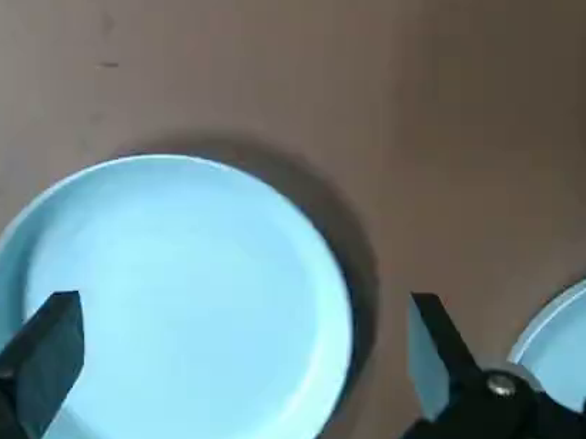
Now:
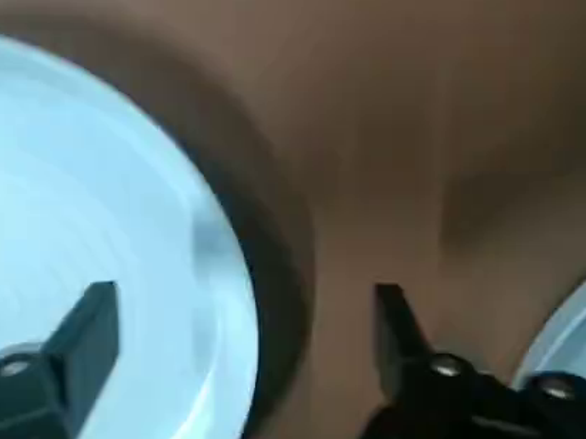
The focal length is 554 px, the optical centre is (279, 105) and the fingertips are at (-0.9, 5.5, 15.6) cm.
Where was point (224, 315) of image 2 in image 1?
[325, 319]
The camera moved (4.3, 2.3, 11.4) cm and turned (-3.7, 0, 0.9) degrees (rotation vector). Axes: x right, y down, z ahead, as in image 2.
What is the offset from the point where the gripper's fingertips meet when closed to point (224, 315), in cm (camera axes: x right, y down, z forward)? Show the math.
Same point in image 1: (325, 319)
Lens distortion: small
Without the rotation = (325, 319) rotated by (3.7, 0, -0.9) degrees = (327, 278)
Disparity in x = 327 - 224 = 103 px
Pixels from centre = 327 - 279 = 48 px
Depth = (focal length * move right - pixels from centre * move ahead) / disparity = (554 * 4.3 - 48 * 11.4) / 103 = (2382.2 - 547.2) / 103 = 1835 / 103 = 17.8 cm
Right of the camera = (x - centre x) * depth / focal length = (224 - 279) * 17.8 / 554 = -1.8 cm
Down from the camera = (y - centre y) * depth / focal length = (315 - 105) * 17.8 / 554 = 6.7 cm
Offset = (right, down, depth) - fingertips = (-1.8, 6.7, 17.8) - (-0.9, 5.5, 15.6) = (-0.9, 1.2, 2.2) cm
Between the fingers? no
